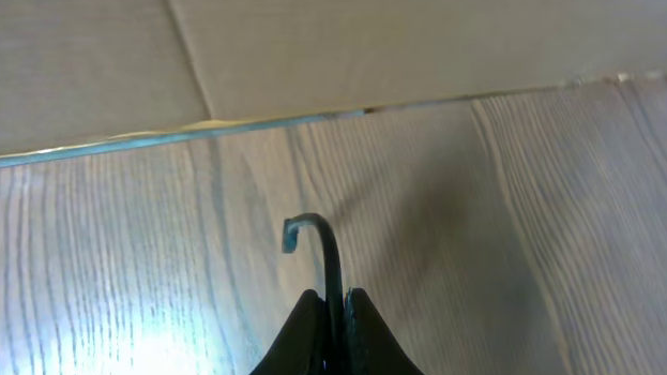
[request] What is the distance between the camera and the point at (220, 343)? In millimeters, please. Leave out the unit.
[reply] 258
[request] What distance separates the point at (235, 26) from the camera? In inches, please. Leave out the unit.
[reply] 7.9
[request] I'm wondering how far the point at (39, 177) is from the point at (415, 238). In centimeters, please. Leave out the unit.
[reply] 31.3
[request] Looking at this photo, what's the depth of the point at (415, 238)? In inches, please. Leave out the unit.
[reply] 12.1
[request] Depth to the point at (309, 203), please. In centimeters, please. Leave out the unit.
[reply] 30.1
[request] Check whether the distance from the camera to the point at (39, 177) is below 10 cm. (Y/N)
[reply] N.
